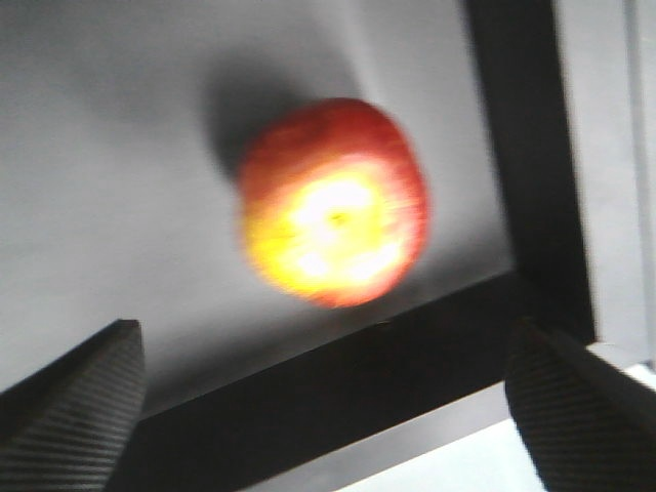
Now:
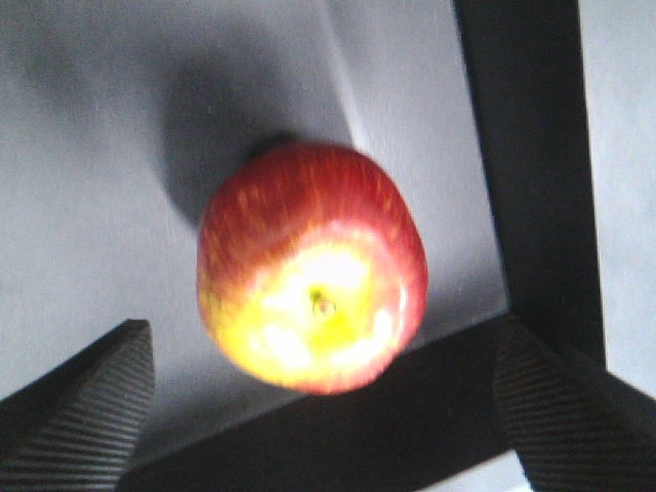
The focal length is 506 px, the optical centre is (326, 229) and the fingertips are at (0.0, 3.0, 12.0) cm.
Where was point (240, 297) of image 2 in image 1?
[272, 216]
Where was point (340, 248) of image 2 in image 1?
[353, 174]
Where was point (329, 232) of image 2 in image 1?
[343, 161]
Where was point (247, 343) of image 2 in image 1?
[277, 255]
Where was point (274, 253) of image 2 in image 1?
[299, 179]
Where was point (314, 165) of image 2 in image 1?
[330, 110]
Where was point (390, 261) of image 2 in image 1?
[394, 186]
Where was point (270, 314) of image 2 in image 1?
[295, 228]
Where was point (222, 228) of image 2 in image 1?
[258, 161]
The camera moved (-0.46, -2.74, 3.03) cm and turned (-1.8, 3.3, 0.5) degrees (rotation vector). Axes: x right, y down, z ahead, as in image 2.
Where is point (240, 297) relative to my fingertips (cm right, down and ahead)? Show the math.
Match in image 1: (272, 216)
Lens distortion: small
With the camera's turn undone = (272, 216) rotated by (1.8, -3.3, -0.5) degrees = (242, 201)
Shift in y = 201 − 297 = -96 px
Pixels from centre = 201 − 229 = -28 px
Depth = (focal length × move down − pixels from centre × move ahead) / shift = (506 × (-2.74) − (-28) × 3.03) / (-96) = (-1386.44 − (-84.84)) / (-96) = -1301.6 / (-96) = 13.6 cm
Right of the camera = (x − centre x) × depth / focal length = (240 − 326) × 13.6 / 506 = -2.3 cm
Down from the camera = (y − centre y) × depth / focal length = (297 − 229) × 13.6 / 506 = 1.8 cm
From the fingertips = (right, down, depth) − fingertips = (-2.3, 1.8, 13.6) − (0.0, 3.0, 12.0) = (-2.3, -1.2, 1.6) cm
Would the fingertips close on that exact spot? no
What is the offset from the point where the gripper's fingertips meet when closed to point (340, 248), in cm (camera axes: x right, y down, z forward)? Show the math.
Match in image 1: (353, 174)
Lens distortion: small
With the camera's turn undone = (353, 174) rotated by (1.8, -3.3, -0.5) degrees = (323, 158)
Shift in y = 158 − 248 = -90 px
Pixels from centre = 158 − 229 = -71 px
Depth = (focal length × move down − pixels from centre × move ahead) / shift = (506 × (-2.74) − (-71) × 3.03) / (-90) = (-1386.44 − (-215.13)) / (-90) = -1171.31 / (-90) = 13.0 cm
Right of the camera = (x − centre x) × depth / focal length = (340 − 326) × 13.0 / 506 = 0.4 cm
Down from the camera = (y − centre y) × depth / focal length = (248 − 229) × 13.0 / 506 = 0.5 cm
From the fingertips = (right, down, depth) − fingertips = (0.4, 0.5, 13.0) − (0.0, 3.0, 12.0) = (0.4, -2.5, 1.0) cm
Would the fingertips close on that exact spot? no
